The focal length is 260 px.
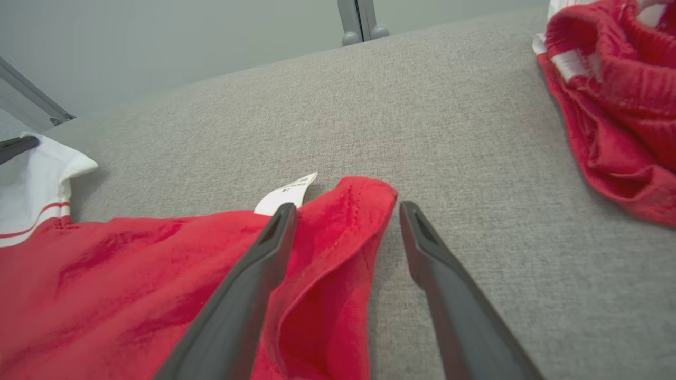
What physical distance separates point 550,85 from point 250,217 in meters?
0.198

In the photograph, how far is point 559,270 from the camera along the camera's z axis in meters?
0.103

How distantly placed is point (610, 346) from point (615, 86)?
0.103 meters

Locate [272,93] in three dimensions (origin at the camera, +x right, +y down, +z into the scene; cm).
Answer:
(-6.2, -9.1, 24.7)

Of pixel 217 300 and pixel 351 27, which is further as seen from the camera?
pixel 351 27

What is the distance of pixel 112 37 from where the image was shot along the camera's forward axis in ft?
2.086

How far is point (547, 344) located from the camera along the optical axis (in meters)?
0.091

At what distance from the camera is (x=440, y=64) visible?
0.209 m

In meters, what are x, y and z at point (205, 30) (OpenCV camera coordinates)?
(-0.319, -0.379, 0.614)

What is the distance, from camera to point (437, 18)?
0.553 meters

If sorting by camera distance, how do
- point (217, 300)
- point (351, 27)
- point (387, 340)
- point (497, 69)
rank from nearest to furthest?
point (217, 300) < point (387, 340) < point (497, 69) < point (351, 27)

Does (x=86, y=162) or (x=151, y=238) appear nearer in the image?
(x=151, y=238)

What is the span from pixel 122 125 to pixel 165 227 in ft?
0.750

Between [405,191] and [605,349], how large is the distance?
98mm

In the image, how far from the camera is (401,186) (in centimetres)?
14.5

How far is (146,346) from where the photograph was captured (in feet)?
0.374

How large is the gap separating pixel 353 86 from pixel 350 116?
0.139 feet

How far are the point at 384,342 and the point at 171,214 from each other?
0.159 meters

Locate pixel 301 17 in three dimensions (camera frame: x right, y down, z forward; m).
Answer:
(-0.082, -0.386, 0.580)

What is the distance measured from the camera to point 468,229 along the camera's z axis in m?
0.122

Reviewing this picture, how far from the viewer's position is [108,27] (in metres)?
0.616

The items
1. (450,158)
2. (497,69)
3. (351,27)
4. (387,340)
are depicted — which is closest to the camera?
(387,340)

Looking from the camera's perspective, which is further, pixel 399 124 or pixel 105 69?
pixel 105 69
